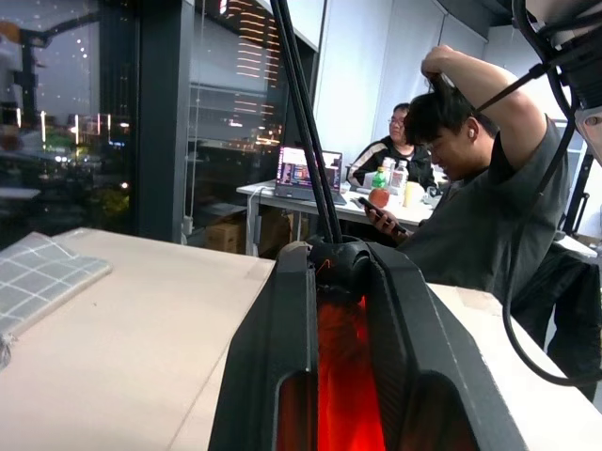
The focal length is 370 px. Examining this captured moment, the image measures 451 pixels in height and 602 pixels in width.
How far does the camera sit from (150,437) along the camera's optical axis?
27.9cm

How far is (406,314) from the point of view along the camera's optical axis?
0.220 ft

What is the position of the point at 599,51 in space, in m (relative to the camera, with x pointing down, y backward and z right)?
(-0.112, -0.233, 0.191)

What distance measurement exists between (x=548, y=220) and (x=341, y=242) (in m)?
0.80

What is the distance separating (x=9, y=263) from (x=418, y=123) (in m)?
0.82

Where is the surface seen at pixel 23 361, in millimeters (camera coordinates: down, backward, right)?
(127, -341, -258)

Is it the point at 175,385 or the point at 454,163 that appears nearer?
the point at 175,385

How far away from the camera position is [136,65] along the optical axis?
102.4cm

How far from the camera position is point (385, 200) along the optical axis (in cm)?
129.9

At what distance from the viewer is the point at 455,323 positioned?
0.07 meters

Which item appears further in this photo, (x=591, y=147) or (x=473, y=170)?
(x=473, y=170)

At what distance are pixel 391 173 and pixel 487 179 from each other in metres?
0.65

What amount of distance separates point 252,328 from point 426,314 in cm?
3.2

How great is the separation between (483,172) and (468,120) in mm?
127

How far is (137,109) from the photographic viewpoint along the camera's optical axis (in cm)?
106.1

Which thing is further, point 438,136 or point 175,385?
point 438,136

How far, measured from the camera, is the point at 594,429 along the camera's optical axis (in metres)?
0.35

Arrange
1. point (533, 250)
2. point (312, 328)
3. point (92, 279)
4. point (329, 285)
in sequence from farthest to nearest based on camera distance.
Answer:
point (533, 250), point (92, 279), point (329, 285), point (312, 328)

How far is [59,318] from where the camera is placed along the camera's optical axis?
1.382 ft

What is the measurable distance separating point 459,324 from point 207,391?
318 mm

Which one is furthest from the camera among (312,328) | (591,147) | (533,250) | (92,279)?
(533,250)

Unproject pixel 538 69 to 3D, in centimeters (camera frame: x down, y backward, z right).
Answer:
(-11.9, -27.6, 18.1)

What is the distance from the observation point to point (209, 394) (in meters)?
0.33
